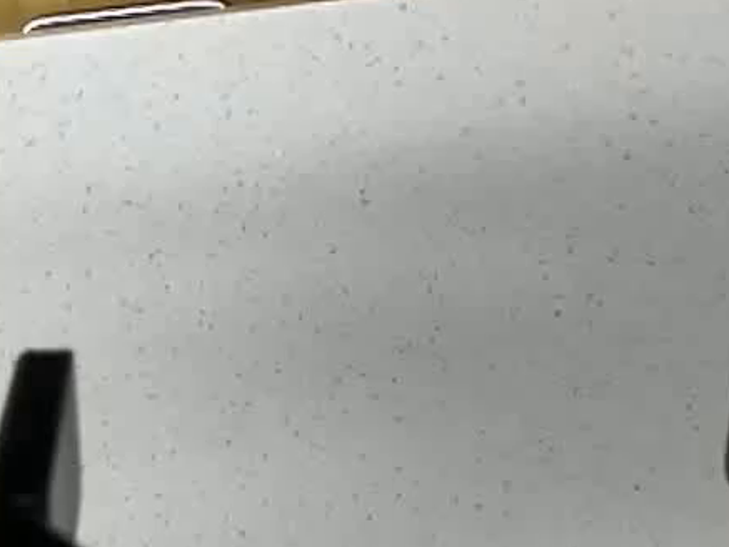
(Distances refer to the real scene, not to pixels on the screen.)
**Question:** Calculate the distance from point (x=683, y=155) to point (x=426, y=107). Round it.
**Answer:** 10 centimetres

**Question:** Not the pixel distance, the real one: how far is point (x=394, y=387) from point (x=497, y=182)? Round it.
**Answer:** 9 centimetres

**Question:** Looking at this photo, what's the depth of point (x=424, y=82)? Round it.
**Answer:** 47 centimetres

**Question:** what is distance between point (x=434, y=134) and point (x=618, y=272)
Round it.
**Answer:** 9 centimetres

